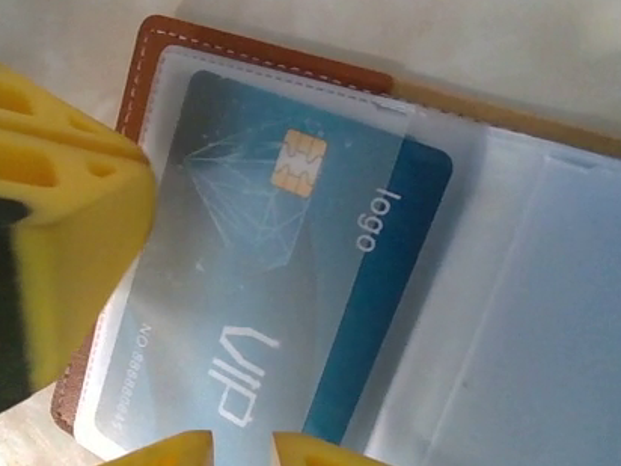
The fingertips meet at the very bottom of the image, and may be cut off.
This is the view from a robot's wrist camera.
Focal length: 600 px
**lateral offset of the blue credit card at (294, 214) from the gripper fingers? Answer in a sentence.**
The sideways correction needed to align the end effector with the blue credit card is 10 mm right.

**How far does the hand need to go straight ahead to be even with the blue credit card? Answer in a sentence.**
The blue credit card lies ahead of the gripper tips, along the gripper axis, by 33 mm.

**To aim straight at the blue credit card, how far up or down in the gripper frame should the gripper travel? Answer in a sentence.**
The vertical component of the blue credit card's offset from the gripper axis, in the wrist image, is 28 mm up.

